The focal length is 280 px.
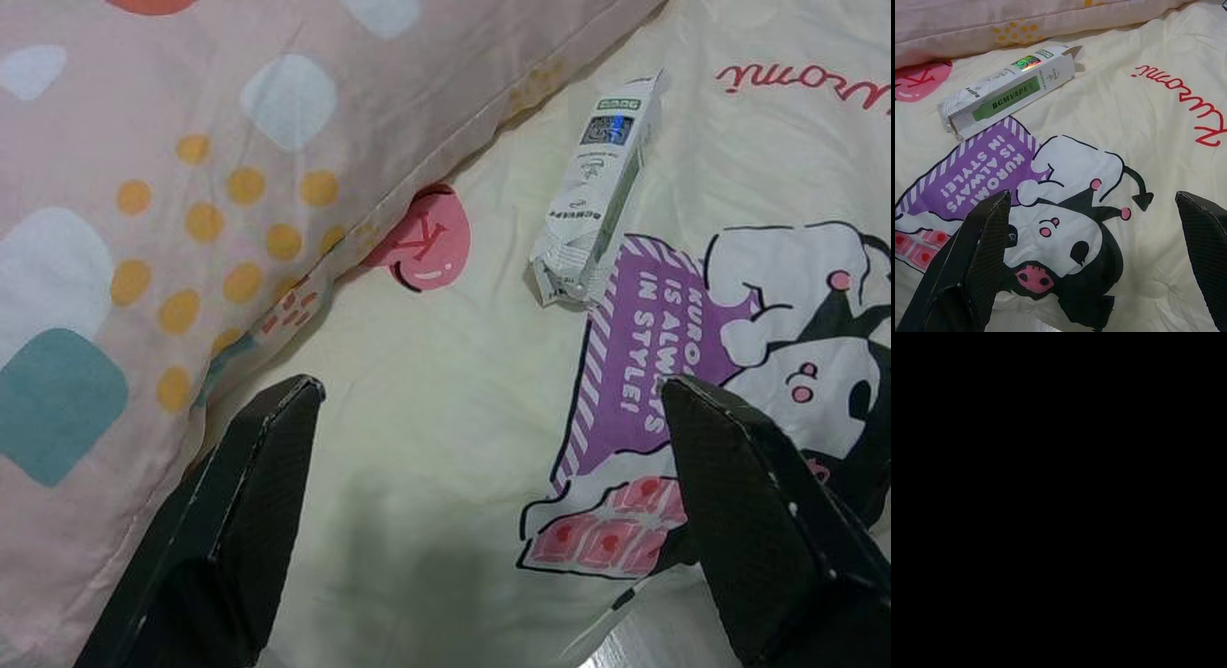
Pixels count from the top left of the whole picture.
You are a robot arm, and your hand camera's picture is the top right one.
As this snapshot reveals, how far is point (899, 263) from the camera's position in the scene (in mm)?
286

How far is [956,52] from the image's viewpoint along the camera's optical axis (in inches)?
12.45

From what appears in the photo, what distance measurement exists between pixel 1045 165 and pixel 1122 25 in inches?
9.19

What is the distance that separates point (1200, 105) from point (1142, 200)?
131 millimetres

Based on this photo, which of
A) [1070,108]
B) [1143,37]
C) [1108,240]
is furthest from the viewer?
[1143,37]

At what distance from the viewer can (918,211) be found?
0.26 m

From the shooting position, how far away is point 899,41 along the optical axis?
279 mm

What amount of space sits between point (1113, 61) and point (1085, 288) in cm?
26.0

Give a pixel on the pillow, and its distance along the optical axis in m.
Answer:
[989,23], 0.305 m

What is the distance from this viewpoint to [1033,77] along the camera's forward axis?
0.29 m

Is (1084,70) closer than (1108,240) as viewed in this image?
No

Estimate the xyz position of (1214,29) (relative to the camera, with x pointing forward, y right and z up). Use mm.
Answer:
(380, 208, 185)

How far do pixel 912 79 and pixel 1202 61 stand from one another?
337 mm

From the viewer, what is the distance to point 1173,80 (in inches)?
12.94

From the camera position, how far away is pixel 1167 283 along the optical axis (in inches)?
10.88

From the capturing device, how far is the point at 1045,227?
0.26 meters

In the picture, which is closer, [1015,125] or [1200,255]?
[1200,255]

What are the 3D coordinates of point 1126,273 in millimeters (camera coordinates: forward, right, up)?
(267, 61, -101)
